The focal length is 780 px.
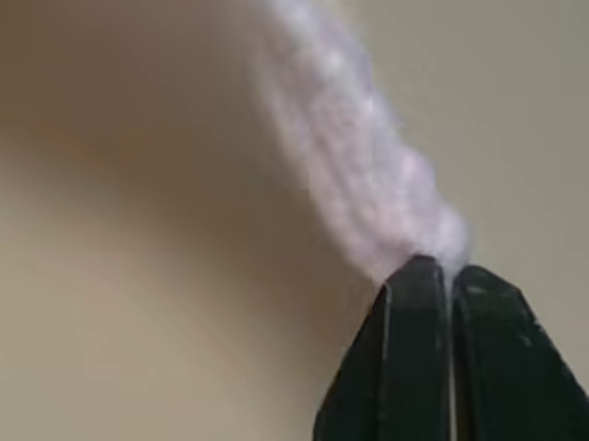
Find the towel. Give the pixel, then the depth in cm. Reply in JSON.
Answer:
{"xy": [324, 132], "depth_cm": 14.3}

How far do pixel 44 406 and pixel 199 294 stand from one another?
0.232 feet

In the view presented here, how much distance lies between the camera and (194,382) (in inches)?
10.72

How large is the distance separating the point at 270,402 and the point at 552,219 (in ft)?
0.668

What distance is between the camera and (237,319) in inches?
11.62

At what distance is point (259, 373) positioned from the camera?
0.283 m

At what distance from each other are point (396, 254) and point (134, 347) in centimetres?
16.3

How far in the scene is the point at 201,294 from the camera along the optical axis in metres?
0.298

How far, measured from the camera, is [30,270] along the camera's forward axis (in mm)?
282

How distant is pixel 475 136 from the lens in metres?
0.429

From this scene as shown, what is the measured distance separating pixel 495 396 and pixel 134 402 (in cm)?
19.1

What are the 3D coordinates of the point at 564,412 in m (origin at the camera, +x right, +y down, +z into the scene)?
(0.031, 0.022, 0.087)

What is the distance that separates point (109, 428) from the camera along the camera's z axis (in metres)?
0.252

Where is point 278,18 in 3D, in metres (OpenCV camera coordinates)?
(-0.003, -0.038, 0.148)

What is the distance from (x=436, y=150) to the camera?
0.411 m
